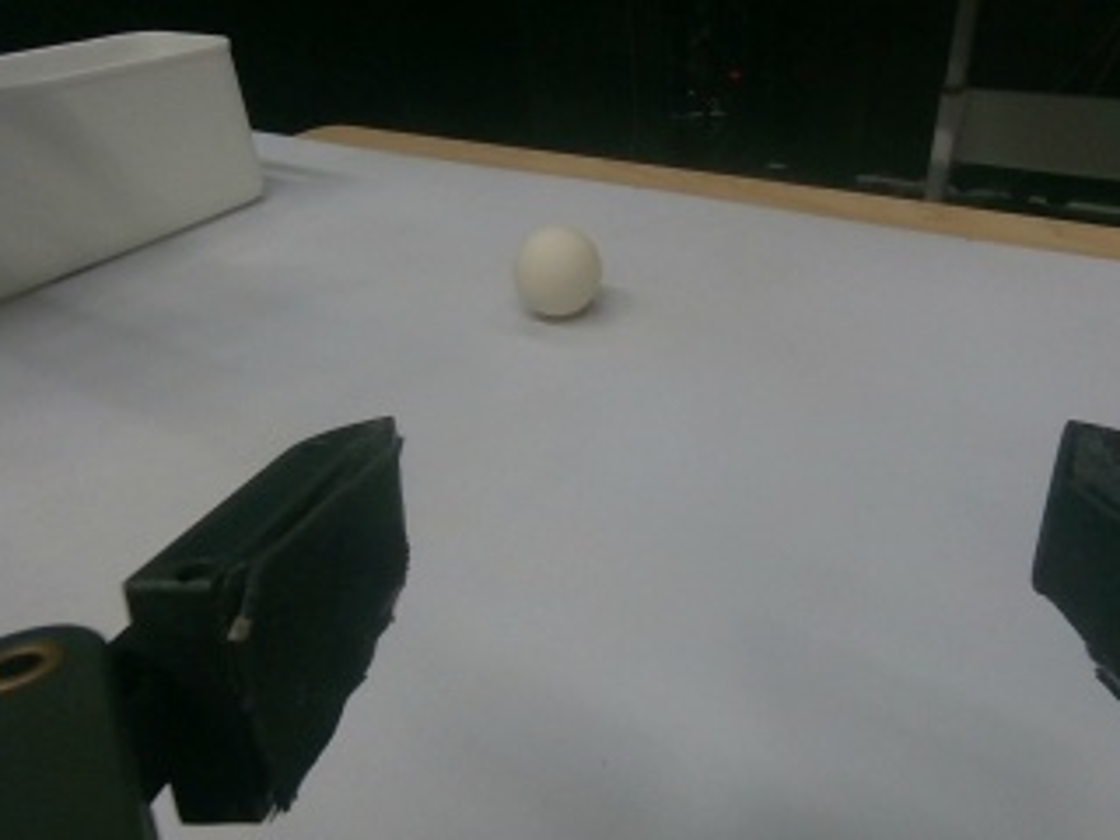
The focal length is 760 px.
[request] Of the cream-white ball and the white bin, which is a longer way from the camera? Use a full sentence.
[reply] Between the cream-white ball and the white bin, the one lying at greater depth is the white bin.
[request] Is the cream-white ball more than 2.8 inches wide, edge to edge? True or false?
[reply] False
